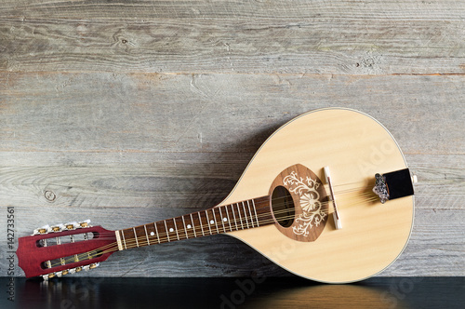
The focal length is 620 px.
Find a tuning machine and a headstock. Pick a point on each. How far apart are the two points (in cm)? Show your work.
Tuning machine: pixel (61, 227), depth: about 95.3 cm
Headstock: pixel (64, 248), depth: about 95.5 cm
Offset across the image: about 3.4 cm
Depth offset = 95.5 - 95.3 = 0.2 cm
Total distance = sqrt(offset across the image^2 + depth offset^2) = sqrt(3.4^2 + 0.2^2) = 3.4 cm
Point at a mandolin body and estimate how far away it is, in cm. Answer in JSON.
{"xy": [351, 193], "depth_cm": 96.7}
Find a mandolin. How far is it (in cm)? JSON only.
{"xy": [278, 206], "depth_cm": 98.2}
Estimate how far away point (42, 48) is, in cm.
104.0
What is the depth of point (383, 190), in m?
0.953
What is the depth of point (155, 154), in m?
1.047
